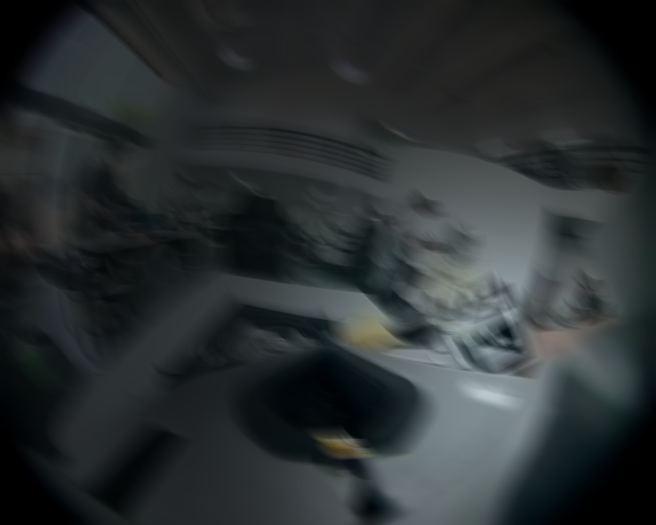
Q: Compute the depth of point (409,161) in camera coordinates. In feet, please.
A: Roughly 9.5 ft
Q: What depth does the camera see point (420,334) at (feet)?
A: Roughly 0.7 ft
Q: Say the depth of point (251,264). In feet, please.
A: Roughly 3.4 ft
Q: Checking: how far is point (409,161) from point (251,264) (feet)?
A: Roughly 12.7 ft
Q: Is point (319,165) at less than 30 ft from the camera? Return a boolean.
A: True
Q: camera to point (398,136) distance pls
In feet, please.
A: Roughly 13.4 ft
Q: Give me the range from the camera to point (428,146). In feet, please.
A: Roughly 13.3 ft
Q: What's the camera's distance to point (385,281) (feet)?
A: Roughly 8.3 ft
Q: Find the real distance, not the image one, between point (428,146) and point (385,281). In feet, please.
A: Roughly 17.6 ft
